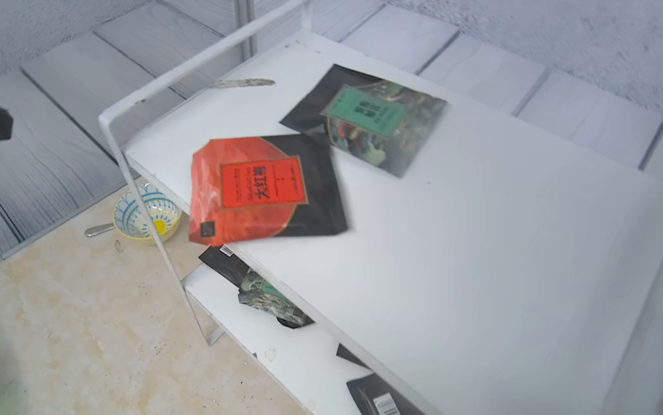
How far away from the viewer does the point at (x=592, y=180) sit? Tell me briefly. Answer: I'd estimate 241 mm.
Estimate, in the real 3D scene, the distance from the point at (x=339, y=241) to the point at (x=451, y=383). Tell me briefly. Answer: The distance is about 82 mm.
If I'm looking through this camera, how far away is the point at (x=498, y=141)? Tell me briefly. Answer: Maybe 257 mm.
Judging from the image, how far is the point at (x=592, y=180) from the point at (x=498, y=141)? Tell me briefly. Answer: roughly 53 mm
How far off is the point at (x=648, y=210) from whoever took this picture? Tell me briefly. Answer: Its depth is about 228 mm.
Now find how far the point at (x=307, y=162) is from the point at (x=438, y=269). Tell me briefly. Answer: The distance is about 97 mm.
